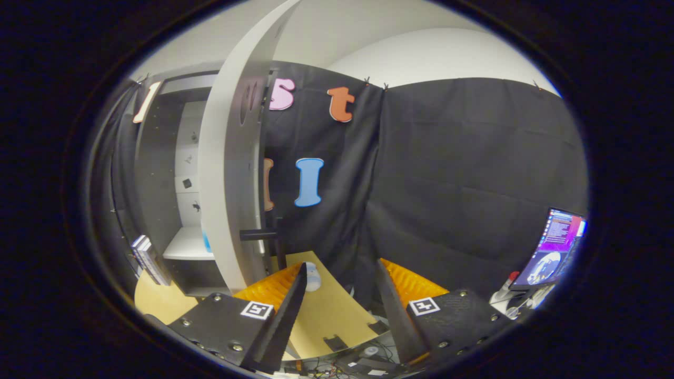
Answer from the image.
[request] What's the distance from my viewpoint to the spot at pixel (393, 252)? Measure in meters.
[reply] As far as I can tell, the spot at pixel (393, 252) is 1.022 metres from the camera.
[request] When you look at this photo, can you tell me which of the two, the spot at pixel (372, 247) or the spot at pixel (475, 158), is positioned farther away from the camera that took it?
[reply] Comparing how far the spot at pixel (372, 247) and the spot at pixel (475, 158) are from the camera, the farther is the spot at pixel (372, 247).
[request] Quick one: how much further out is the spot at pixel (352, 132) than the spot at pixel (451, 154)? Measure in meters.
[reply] Relative to the camera, the spot at pixel (352, 132) is deeper than the spot at pixel (451, 154) by 0.388 metres.
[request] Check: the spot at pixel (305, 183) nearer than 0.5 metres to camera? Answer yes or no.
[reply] No
